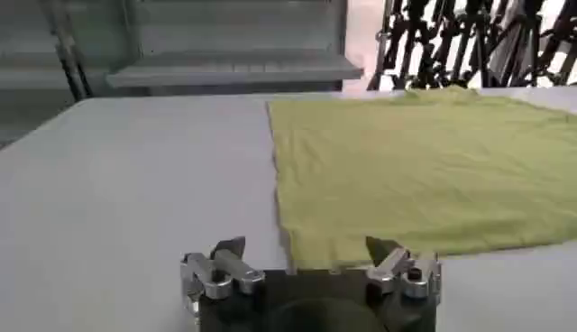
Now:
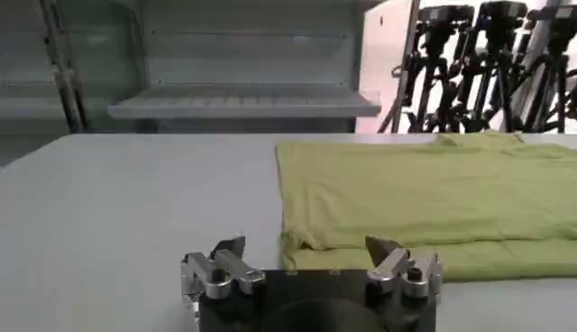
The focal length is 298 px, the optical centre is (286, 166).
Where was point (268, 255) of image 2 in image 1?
[265, 175]
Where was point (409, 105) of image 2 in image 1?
[393, 67]
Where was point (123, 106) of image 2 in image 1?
[121, 74]
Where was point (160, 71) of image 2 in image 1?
[152, 40]
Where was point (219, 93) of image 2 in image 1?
[211, 60]
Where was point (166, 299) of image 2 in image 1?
[196, 201]
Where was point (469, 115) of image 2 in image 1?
[448, 76]
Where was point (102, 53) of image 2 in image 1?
[97, 23]
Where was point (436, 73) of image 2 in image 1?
[417, 35]
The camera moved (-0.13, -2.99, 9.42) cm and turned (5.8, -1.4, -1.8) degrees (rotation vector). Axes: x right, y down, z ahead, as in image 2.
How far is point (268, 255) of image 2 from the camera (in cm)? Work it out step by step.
Same point in image 1: (265, 175)
Lens distortion: small
Corrected for the turn = (265, 175) rotated by (-5.8, 1.4, 1.8) degrees = (271, 205)
Parallax in y = 205 - 255 = -50 px
Pixels from centre = 205 - 166 = 39 px
Depth = (focal length * move down - pixels from centre * move ahead) / parallax = (298 * (-2.99) - 39 * 9.42) / (-50) = (-891.02 - 367.38) / (-50) = -1258.4 / (-50) = 25.2 cm
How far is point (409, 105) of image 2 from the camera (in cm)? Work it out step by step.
Same point in image 1: (393, 67)
Lens distortion: small
Corrected for the turn = (393, 67) rotated by (-5.8, 1.4, 1.8) degrees = (401, 102)
Parallax in x = 401 - 409 = -8 px, too small to triangulate
Estimated depth: about 125.1 cm
